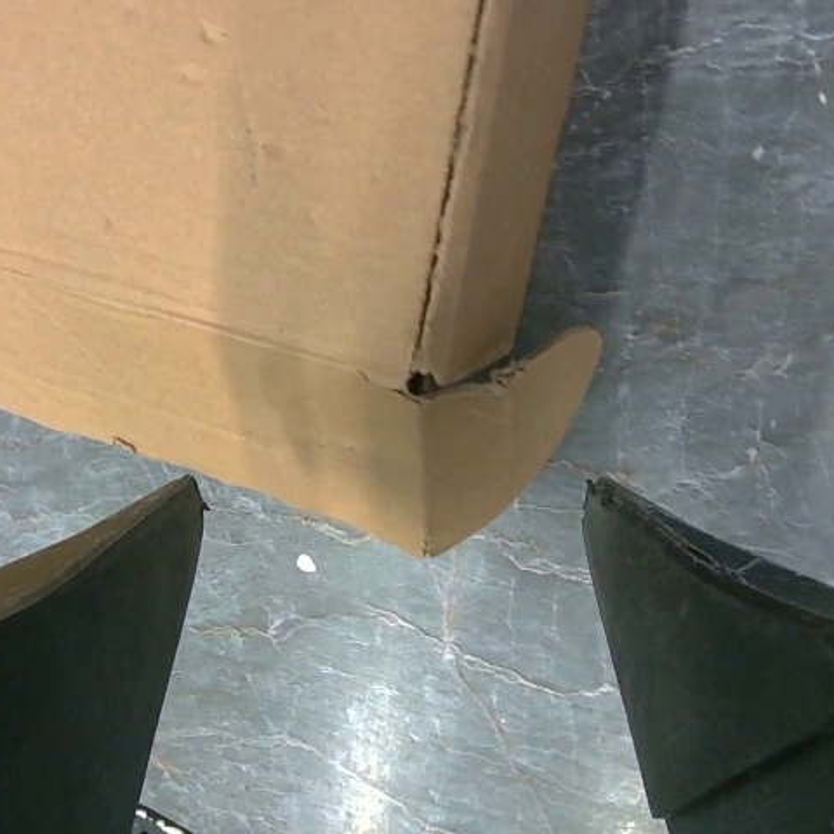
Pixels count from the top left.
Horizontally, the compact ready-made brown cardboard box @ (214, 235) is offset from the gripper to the left.
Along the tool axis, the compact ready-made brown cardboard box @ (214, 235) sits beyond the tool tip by 4.0 centimetres.
